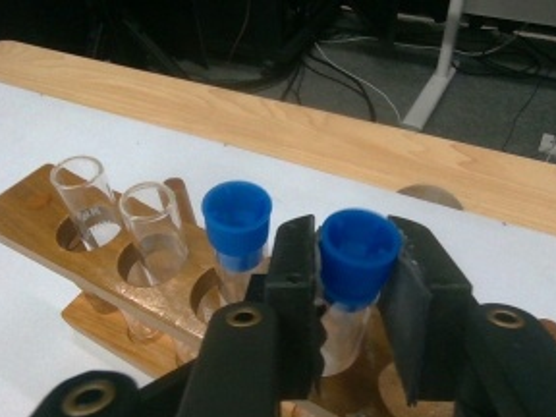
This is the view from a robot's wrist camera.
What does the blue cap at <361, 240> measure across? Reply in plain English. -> Maybe 1.3 cm.
